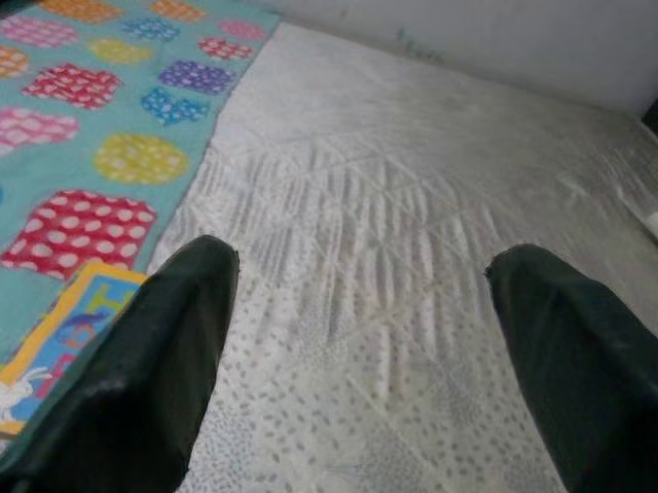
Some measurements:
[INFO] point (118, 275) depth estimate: 47 cm
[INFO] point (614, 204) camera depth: 93 cm
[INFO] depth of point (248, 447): 38 cm
